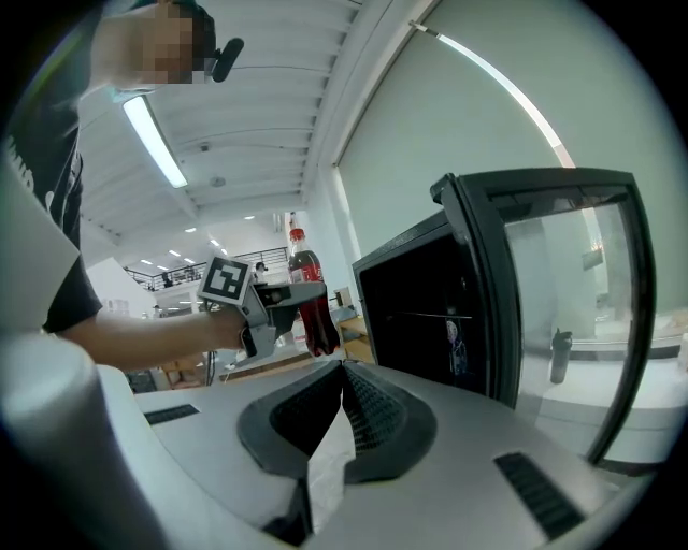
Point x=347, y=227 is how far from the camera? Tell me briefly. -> Approximately 1.89 m.
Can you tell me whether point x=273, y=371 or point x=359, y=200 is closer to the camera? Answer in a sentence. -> Point x=359, y=200 is closer to the camera.
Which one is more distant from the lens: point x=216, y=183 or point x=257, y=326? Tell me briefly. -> Looks like point x=216, y=183.
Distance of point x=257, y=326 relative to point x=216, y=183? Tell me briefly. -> Best guess: 2.28 m.
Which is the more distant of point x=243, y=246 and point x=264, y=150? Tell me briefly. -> Farther: point x=243, y=246
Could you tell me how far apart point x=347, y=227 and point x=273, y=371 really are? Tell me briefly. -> Approximately 2.29 m.
